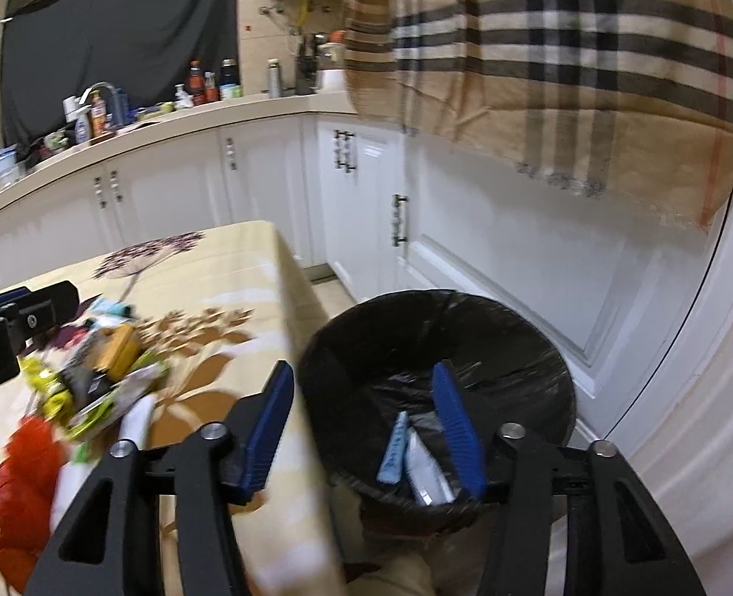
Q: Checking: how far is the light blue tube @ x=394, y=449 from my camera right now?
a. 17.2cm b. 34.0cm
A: b
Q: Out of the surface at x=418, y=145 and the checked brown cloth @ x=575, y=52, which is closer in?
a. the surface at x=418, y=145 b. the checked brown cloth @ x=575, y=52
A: b
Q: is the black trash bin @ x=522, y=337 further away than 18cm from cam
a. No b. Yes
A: b
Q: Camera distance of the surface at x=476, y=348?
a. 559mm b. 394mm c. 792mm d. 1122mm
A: b
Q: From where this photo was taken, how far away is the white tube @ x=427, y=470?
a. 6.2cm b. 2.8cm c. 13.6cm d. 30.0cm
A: d
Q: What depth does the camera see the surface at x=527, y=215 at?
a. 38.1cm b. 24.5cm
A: a
